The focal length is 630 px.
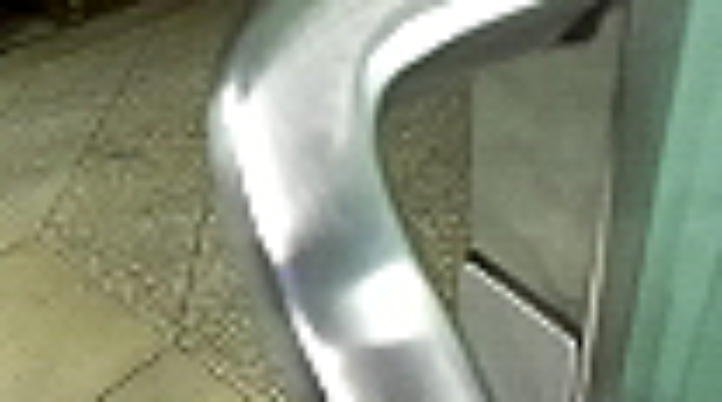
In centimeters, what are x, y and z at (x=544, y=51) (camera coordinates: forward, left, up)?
(14.6, -4.3, 3.5)

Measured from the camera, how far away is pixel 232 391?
1.139 metres

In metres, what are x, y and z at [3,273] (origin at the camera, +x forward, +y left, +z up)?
(1.503, 0.863, -0.176)

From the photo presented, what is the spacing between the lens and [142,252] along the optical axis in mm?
1510

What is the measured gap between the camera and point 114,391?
1163 mm

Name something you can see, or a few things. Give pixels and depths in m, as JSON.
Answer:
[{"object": "door handle", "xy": [301, 197], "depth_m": 0.102}]

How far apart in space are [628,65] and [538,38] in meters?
0.039

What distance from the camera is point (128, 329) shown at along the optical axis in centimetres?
130.4

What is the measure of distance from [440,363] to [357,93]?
4.7 cm

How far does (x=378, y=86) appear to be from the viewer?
0.349ft

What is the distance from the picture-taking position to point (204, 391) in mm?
1149

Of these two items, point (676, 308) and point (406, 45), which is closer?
point (406, 45)

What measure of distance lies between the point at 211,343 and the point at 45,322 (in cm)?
40.0

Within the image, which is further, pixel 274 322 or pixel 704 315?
pixel 704 315

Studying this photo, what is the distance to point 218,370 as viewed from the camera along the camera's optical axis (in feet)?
3.889

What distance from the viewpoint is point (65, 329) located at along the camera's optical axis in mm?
1328

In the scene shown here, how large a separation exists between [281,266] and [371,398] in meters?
0.026

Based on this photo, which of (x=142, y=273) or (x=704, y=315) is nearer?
(x=704, y=315)
